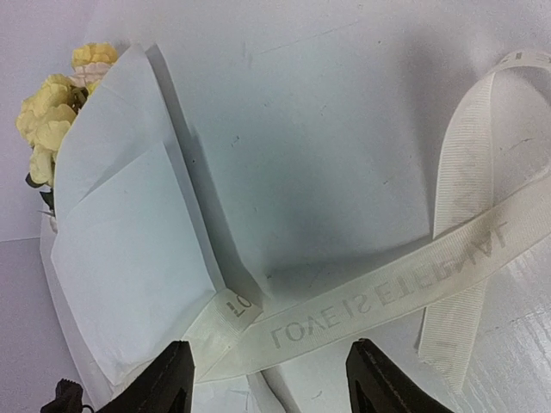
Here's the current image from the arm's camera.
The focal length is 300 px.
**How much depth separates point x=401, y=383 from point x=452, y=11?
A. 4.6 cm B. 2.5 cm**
B

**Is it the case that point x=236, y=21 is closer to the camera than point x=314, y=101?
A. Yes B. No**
B

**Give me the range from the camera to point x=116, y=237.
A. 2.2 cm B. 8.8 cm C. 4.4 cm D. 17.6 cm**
D

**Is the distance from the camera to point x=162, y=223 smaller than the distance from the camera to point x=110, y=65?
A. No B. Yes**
B

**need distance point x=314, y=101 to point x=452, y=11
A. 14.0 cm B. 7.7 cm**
B

